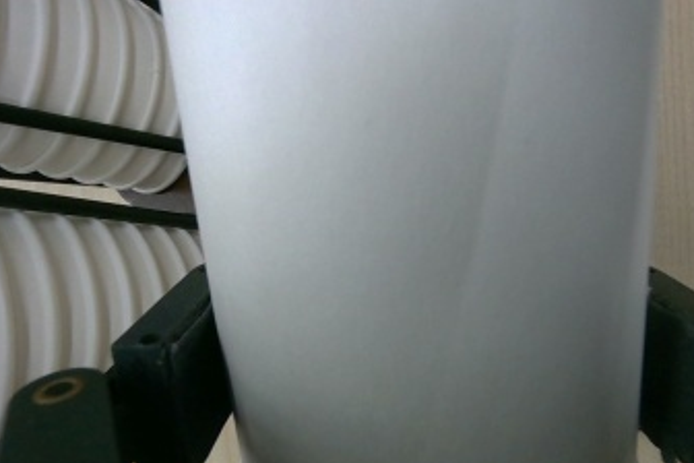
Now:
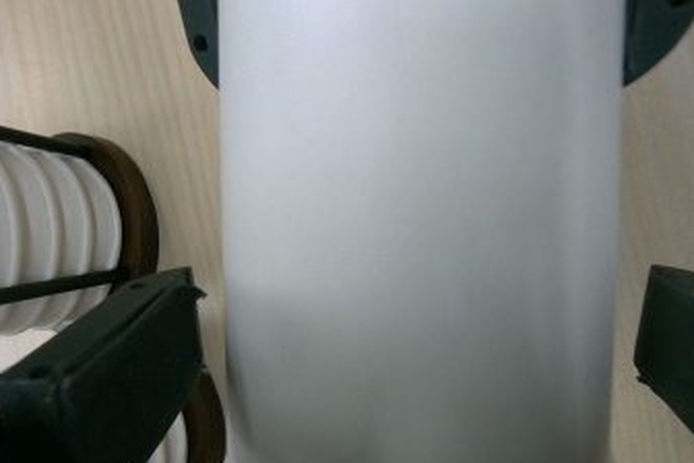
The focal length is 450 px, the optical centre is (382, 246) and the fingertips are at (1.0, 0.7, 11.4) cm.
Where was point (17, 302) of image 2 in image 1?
[109, 142]
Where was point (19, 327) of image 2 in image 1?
[100, 176]
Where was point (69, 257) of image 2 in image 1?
[162, 114]
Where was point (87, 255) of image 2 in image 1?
[177, 118]
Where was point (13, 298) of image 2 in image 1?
[105, 136]
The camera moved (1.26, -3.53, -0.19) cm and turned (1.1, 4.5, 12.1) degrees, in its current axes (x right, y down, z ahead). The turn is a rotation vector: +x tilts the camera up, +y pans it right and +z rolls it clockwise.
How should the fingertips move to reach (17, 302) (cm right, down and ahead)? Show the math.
Same point in image 1: (109, 142)
Lens distortion: small
Corrected for the turn = (109, 142) rotated by (-1.1, -4.5, -12.1) degrees = (43, 212)
Parallax in y = 212 − 302 = -90 px
Pixels from centre = 212 − 246 = -34 px
Depth = (focal length × move down − pixels from centre × move ahead) / parallax = (450 × (-3.53) − (-34) × (-0.19)) / (-90) = (-1588.5 − 6.46) / (-90) = -1594.96 / (-90) = 17.7 cm
Right of the camera ≈ -14.5 cm
Down from the camera ≈ 2.3 cm
Offset = (right, down, depth) − fingertips = (-14.5, 2.3, 17.7) − (1.0, 0.7, 11.4) = (-15.5, 1.6, 6.3) cm
Between the fingers? no
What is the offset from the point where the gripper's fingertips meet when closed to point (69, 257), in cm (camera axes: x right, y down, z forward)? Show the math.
Same point in image 1: (162, 114)
Lens distortion: small
Corrected for the turn = (162, 114) rotated by (-1.1, -4.5, -12.1) degrees = (94, 172)
Parallax in y = 172 − 257 = -85 px
Pixels from centre = 172 − 246 = -74 px
Depth = (focal length × move down − pixels from centre × move ahead) / parallax = (450 × (-3.53) − (-74) × (-0.19)) / (-85) = (-1588.5 − 14.06) / (-85) = -1602.56 / (-85) = 18.9 cm
Right of the camera = (x − centre x) × depth / focal length = (69 − 382) × 18.9 / 450 = -13.1 cm
Down from the camera = (y − centre y) × depth / focal length = (257 − 246) × 18.9 / 450 = 0.5 cm
Offset = (right, down, depth) − fingertips = (-13.1, 0.5, 18.9) − (1.0, 0.7, 11.4) = (-14.1, -0.2, 7.5) cm
Between the fingers? no
